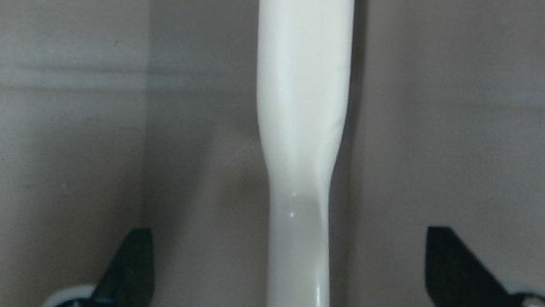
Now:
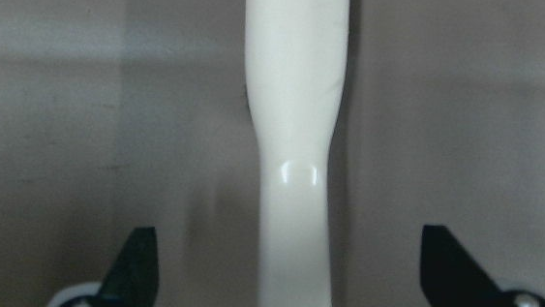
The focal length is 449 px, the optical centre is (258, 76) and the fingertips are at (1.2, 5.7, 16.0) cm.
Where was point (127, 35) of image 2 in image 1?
[151, 64]
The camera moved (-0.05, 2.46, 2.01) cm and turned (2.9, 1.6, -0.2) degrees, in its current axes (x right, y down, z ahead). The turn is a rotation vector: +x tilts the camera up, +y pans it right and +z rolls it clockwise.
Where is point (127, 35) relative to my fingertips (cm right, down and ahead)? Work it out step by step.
Match in image 1: (151, 64)
Lens distortion: small
Corrected for the turn = (151, 64) rotated by (-2.9, -1.6, 0.2) degrees = (138, 86)
Disparity in y = 86 − 35 = 51 px
Pixels from centre = 86 − 76 = 10 px
Depth = (focal length × move down − pixels from centre × move ahead) / disparity = (449 × 2.46 − 10 × 2.01) / 51 = (1104.54 − 20.1) / 51 = 1084.44 / 51 = 21.3 cm
Right of the camera = (x − centre x) × depth / focal length = (127 − 258) × 21.3 / 449 = -6.2 cm
Down from the camera = (y − centre y) × depth / focal length = (35 − 76) × 21.3 / 449 = -1.9 cm
Offset = (right, down, depth) − fingertips = (-6.2, -1.9, 21.3) − (1.2, 5.7, 16.0) = (-7.4, -7.6, 5.3) cm
Between the fingers? no
